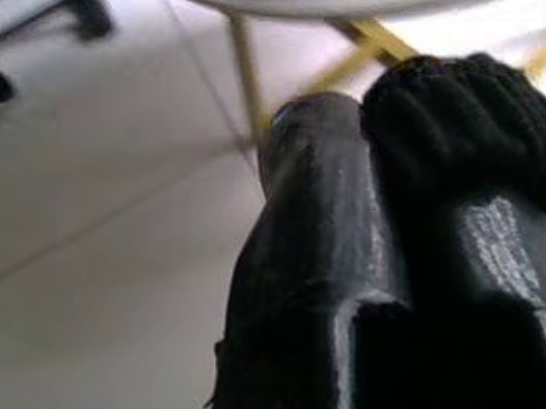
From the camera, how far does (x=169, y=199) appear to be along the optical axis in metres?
0.99

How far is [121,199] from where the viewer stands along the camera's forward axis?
1016 mm

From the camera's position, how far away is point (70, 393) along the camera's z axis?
2.951 ft

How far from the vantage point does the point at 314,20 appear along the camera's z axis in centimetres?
43.2

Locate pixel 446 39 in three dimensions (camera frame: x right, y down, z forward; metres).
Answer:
(0.257, -0.246, 0.978)

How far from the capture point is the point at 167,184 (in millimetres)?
1004

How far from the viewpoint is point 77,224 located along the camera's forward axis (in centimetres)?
101.6

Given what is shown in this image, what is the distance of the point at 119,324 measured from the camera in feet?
3.02

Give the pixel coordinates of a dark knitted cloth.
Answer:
[478, 147]

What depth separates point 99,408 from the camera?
0.88m
